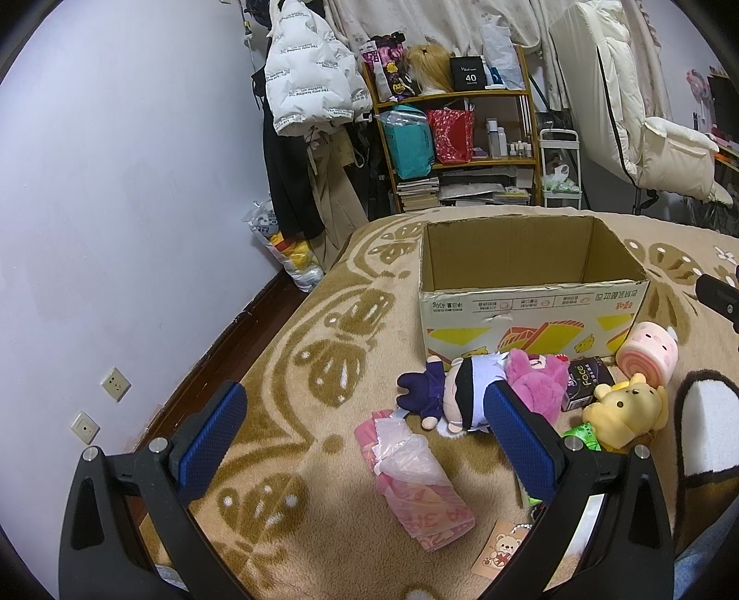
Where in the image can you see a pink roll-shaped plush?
(649, 358)

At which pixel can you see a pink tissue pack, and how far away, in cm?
[416, 485], 17.7 cm

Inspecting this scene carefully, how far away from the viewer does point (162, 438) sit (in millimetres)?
61

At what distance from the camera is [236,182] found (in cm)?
107.3

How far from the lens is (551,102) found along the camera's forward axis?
0.878m

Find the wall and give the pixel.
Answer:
[116,185]

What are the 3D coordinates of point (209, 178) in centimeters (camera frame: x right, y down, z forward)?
(-62.8, -49.7, 94.9)

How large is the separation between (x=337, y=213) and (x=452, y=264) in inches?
37.57

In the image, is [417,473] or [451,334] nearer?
[417,473]

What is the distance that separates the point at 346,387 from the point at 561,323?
241mm

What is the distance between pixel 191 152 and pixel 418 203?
39.41 inches

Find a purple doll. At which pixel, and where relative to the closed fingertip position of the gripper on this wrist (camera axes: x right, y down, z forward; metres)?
(451, 397), offset (0.075, 0.049, 0.100)

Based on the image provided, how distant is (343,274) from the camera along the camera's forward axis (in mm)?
531

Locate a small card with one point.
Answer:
(501, 547)

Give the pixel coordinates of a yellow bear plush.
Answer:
(628, 416)

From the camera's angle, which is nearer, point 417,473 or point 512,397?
point 512,397

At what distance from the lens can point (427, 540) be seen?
147 mm

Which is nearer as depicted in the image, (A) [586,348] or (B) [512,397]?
(B) [512,397]

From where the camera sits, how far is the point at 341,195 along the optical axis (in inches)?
46.53

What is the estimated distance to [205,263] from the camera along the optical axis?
99.5 cm

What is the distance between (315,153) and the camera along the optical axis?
1039mm

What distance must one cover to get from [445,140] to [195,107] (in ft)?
3.490

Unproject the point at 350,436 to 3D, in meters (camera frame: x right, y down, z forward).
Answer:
(-0.015, 0.131, 0.253)
